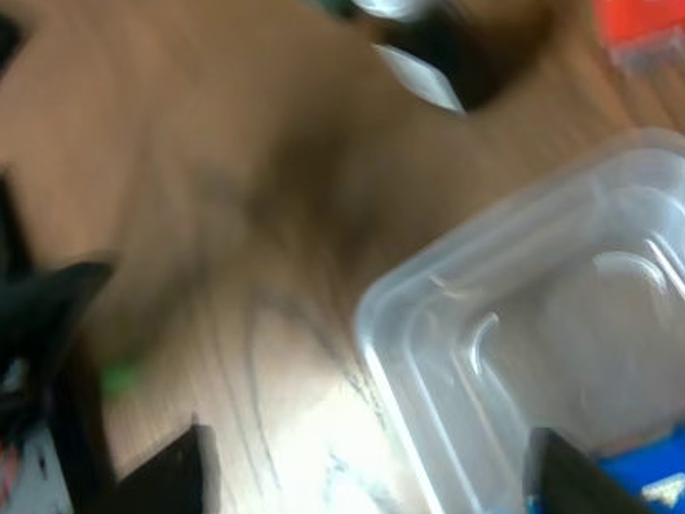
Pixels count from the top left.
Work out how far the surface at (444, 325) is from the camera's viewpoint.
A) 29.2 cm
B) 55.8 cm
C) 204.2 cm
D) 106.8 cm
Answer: A)
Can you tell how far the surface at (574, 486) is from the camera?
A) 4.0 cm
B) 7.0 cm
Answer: B)
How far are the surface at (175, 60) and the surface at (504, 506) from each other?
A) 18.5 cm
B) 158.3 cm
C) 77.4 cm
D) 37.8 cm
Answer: D)
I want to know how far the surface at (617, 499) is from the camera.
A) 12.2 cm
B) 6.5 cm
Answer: B)
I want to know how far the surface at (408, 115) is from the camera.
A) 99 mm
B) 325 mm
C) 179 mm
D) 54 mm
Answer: B)
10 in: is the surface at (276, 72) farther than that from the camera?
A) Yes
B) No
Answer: A)
